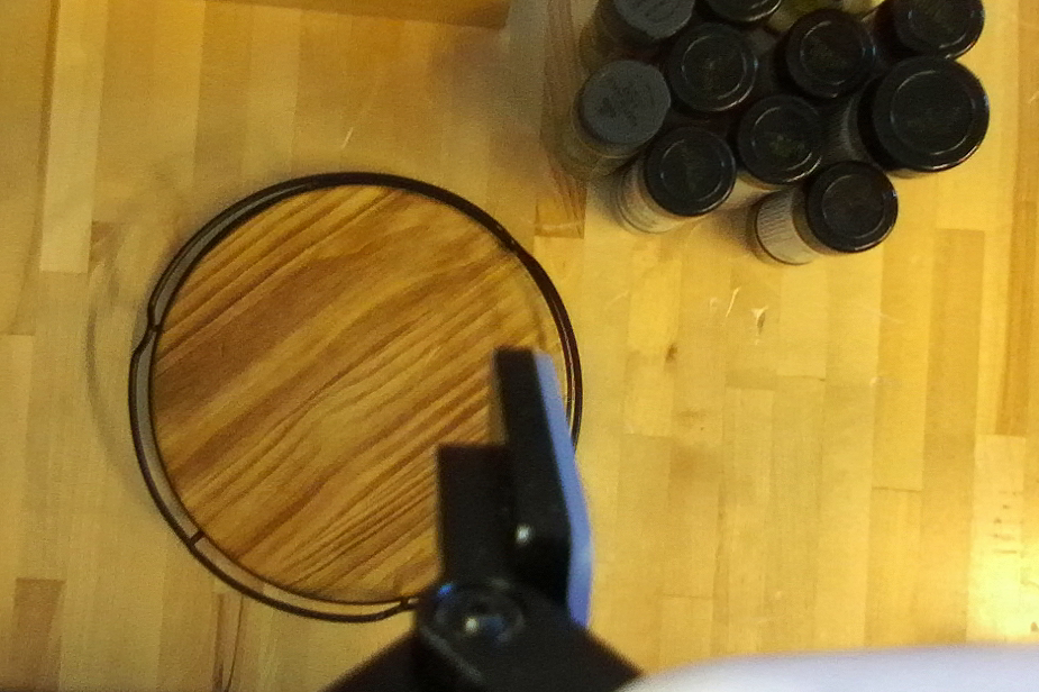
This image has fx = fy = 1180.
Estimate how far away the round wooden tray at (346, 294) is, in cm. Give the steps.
True size ~ 24.6 cm
Edges: (188, 548), (486, 214)
Apparent size = sqrt((486 - 188)**2 + (548 - 214)**2) = 448 px
Distance from the camera = focal length * true size / apparent size = 1180 * 24.6 / 448 = 64.8 cm
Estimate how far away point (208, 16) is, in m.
0.68
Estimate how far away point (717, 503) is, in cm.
66.7
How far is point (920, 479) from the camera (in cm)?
66.6
